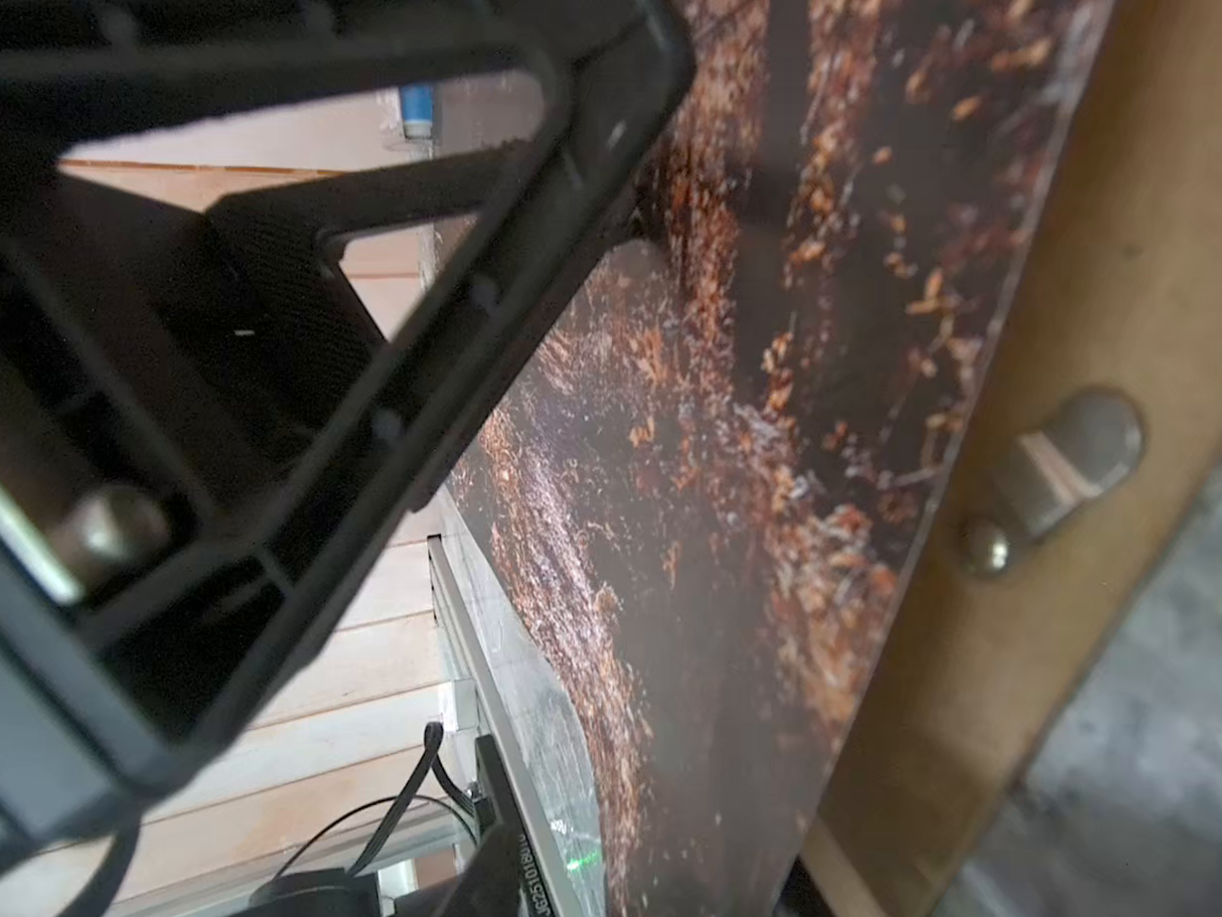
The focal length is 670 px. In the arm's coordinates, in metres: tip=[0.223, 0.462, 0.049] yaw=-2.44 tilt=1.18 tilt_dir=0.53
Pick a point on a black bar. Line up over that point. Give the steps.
Black bar: at (542, 886)
Where the gripper would land: (810, 789)
Gap right in the picture ≈ -0.175 m
Gap up in the picture ≈ -0.191 m
Picture right, in the arm's axes = (cos(yaw), sin(yaw)) = (cos(-2.44), sin(-2.44)) = (-0.764, -0.645)
Picture up, in the arm's axes = (-sin(yaw), cos(yaw)) = (0.645, -0.764)
Move = gap right × picture right + gap up × picture up = -0.175 × (-0.764, -0.645) + (-0.191) × (0.645, -0.764) = (0.011, 0.259) m
Target = tip + move = (0.223, 0.462) + (0.011, 0.259) = (0.234, 0.721) m
Length of the move = √(0.011² + 0.259²) = 0.259 m
Lined up already (within 0.02 m)? 0.259 ≥ 0.02, so no
